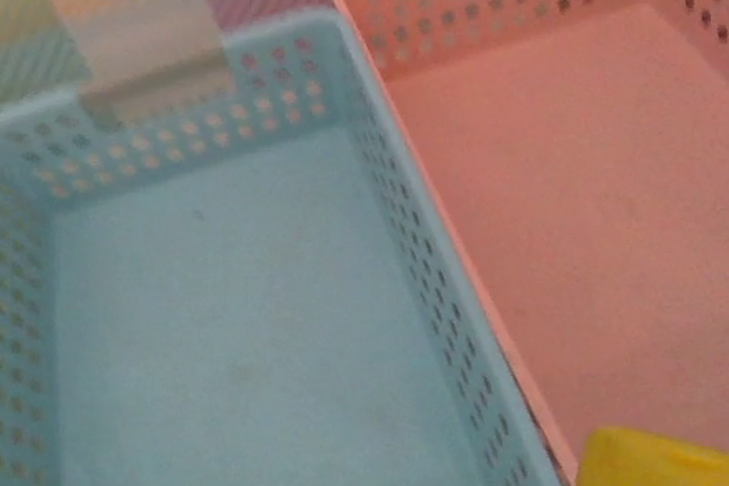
Which way, right or left, should you tell someone standing behind the camera and facing the same way to turn so the salmon-pink basket at (600, 107) is straight ahead?
A: right
B: left

A

From which side should air be blown at the light blue basket at (203, 292) to move it toward the photo's middle, left or right?
A: right
B: left

B

